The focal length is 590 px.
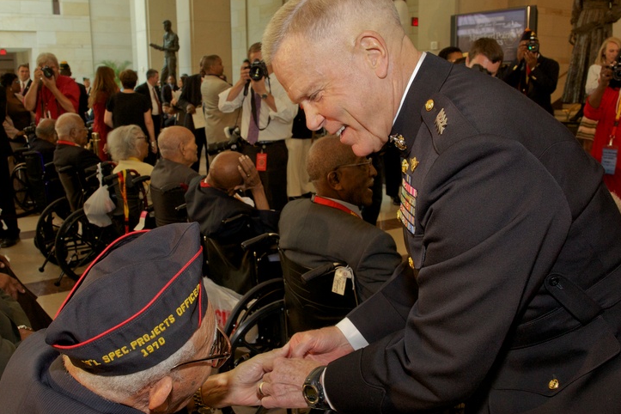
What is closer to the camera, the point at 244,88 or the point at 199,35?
the point at 244,88

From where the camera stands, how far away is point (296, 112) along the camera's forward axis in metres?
5.61

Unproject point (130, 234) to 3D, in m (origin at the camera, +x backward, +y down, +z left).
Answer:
(-1.09, 0.05, 0.33)

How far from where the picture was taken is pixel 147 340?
92 cm

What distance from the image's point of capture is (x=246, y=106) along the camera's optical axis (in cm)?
560

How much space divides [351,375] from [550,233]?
0.45 m

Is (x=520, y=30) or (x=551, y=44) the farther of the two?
(x=551, y=44)

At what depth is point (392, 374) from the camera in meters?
1.05

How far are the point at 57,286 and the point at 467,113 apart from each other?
168 inches

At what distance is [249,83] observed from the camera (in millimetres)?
5668

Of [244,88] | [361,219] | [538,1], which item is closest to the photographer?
[361,219]

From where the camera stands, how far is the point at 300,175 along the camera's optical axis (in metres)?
6.16

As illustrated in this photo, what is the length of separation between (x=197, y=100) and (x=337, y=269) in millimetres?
5720

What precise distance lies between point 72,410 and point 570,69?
8289 millimetres

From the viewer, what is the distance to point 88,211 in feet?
14.1

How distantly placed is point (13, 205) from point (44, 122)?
2.89ft

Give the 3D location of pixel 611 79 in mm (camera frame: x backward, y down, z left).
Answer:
(-3817, -799, -1893)

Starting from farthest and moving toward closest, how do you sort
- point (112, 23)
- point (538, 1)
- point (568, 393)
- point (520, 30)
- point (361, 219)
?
point (112, 23) → point (538, 1) → point (520, 30) → point (361, 219) → point (568, 393)

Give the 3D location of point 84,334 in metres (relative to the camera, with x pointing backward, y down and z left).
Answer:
(-0.87, 0.19, 0.34)

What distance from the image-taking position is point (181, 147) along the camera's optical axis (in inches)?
160

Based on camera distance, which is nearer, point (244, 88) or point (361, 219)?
point (361, 219)

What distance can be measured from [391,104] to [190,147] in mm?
3091

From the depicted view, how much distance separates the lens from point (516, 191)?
2.97 feet
